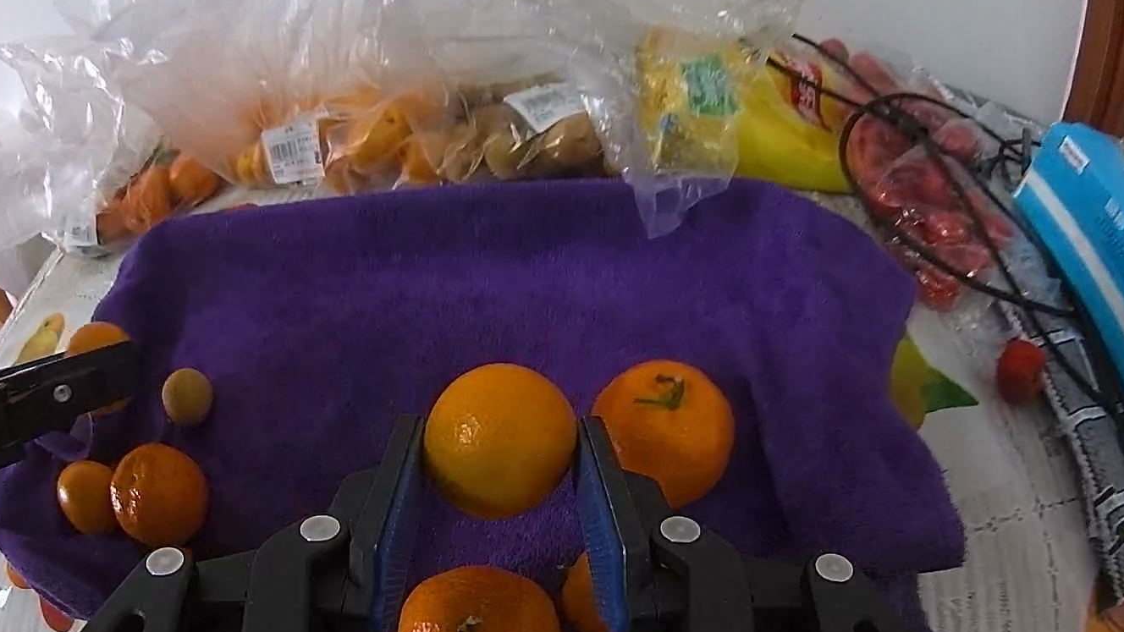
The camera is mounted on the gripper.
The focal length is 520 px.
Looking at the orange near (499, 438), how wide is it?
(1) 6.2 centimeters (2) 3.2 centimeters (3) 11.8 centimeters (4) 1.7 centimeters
(2)

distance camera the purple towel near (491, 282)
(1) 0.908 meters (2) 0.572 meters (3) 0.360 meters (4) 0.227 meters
(4)

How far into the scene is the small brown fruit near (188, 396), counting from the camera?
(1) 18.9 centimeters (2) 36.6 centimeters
(1)

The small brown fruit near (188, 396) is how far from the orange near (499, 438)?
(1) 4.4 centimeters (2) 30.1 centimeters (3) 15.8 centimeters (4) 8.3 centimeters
(3)

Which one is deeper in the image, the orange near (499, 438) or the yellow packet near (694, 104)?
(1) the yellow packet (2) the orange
(1)

